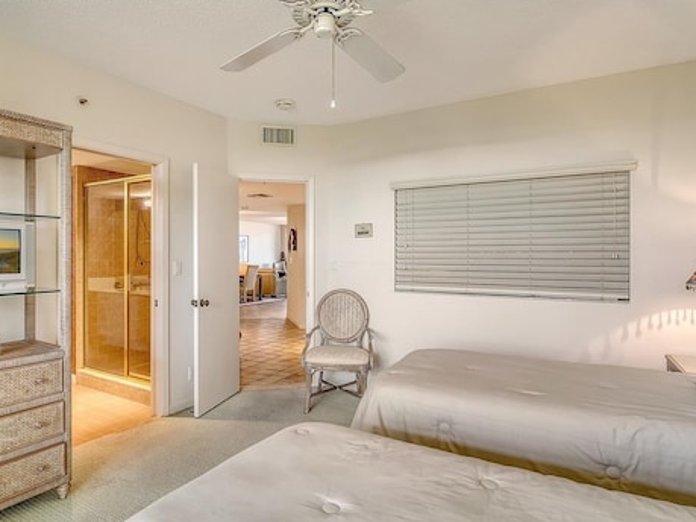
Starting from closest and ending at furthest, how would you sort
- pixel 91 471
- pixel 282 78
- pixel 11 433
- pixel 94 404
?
pixel 11 433 → pixel 91 471 → pixel 282 78 → pixel 94 404

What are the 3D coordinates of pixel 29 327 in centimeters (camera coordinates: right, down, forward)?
(-190, 39, 256)

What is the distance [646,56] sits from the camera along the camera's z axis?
316 cm

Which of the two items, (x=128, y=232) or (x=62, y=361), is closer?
(x=62, y=361)

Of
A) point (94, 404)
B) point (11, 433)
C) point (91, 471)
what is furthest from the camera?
point (94, 404)

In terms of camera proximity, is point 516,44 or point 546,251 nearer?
point 516,44

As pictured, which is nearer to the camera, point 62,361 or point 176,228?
point 62,361

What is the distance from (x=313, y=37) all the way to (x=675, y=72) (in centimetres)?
249

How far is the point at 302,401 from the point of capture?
13.2 ft

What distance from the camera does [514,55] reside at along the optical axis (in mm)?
3035

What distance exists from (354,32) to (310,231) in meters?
2.63

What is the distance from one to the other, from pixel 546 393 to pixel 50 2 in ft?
10.2

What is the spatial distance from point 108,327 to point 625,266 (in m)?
4.47

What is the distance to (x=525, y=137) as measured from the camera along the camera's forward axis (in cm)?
370

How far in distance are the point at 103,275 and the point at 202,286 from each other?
1.54 m

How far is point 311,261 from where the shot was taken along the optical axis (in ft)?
14.5

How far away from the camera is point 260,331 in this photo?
7309mm

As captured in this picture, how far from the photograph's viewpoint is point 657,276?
333cm

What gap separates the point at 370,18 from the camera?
2.49 meters

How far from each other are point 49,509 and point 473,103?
3.98m

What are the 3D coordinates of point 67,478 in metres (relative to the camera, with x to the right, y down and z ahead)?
(-1.51, 1.17, 2.32)

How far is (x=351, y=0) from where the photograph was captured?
1.79 metres

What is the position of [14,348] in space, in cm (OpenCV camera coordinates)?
(-182, 48, 234)
